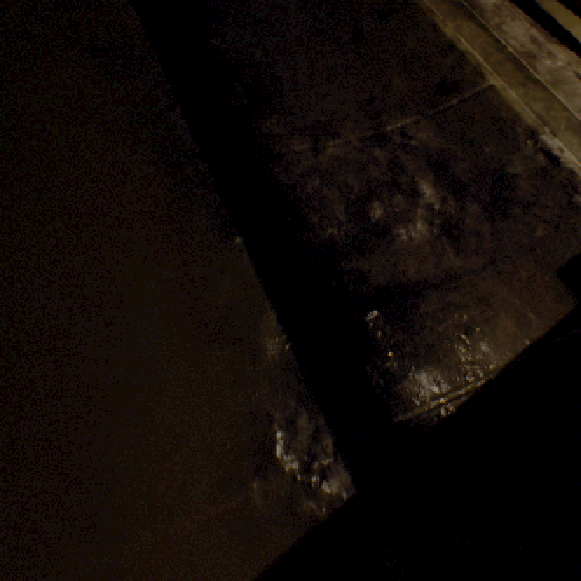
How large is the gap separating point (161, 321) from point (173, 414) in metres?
0.33

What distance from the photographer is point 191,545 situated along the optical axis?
5.61 ft

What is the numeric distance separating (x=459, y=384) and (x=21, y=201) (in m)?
1.75

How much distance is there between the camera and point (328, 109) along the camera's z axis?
271 cm

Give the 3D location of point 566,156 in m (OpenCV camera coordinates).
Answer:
(1.31, -0.64, 2.48)

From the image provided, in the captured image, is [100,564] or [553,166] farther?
[553,166]

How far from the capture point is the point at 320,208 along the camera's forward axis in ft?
7.73

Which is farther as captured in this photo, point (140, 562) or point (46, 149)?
point (46, 149)

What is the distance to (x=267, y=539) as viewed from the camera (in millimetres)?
1764

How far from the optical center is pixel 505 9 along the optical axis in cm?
329

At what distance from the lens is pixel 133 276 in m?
2.11

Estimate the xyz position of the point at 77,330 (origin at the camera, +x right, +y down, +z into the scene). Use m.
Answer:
(-0.69, 0.11, 1.95)

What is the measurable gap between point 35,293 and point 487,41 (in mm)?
2639

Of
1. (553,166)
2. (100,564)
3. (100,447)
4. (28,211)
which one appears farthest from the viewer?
(553,166)

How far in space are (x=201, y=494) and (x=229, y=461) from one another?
0.40ft

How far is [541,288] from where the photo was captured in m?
2.26

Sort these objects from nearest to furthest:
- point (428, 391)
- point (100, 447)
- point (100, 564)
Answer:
point (100, 564)
point (100, 447)
point (428, 391)

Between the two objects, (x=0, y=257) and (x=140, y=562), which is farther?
(x=0, y=257)

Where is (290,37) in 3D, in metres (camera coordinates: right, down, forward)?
(0.00, -1.43, 2.97)

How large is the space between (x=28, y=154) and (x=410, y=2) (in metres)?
2.20

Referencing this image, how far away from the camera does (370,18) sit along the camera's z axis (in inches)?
119

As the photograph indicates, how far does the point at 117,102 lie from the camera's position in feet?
8.46

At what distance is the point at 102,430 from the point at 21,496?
0.25 m
